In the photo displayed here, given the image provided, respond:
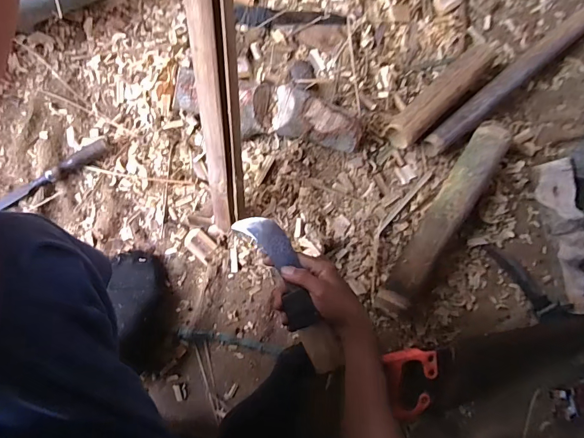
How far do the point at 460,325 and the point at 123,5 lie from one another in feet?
2.813

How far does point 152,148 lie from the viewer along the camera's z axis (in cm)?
64.5

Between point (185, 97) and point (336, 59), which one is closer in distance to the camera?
point (185, 97)

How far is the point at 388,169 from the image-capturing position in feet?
2.494

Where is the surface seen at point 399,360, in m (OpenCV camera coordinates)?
(0.186, 0.249, 0.696)

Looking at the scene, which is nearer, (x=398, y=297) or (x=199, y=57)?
(x=199, y=57)

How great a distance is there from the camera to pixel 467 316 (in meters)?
0.778

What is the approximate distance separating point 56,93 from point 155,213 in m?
0.259

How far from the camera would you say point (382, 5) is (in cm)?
77.1

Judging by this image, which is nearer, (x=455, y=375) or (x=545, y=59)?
(x=455, y=375)

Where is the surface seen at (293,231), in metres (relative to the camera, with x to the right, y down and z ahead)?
(0.001, 0.022, 0.701)

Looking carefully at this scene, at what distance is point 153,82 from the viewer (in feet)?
2.109

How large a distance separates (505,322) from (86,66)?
0.917 meters

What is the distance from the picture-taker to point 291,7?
72.4 centimetres

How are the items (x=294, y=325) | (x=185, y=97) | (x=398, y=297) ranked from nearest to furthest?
(x=294, y=325) → (x=185, y=97) → (x=398, y=297)

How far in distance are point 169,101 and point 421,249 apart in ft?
1.685

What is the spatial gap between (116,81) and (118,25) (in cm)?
10.3

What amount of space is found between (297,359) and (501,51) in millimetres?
752

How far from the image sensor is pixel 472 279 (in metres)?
0.789

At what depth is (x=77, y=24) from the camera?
2.042 ft

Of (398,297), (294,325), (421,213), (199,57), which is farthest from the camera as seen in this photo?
(421,213)

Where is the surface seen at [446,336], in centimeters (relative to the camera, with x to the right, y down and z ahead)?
(29.0, 22.3, 76.1)

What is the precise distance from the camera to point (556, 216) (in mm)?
798
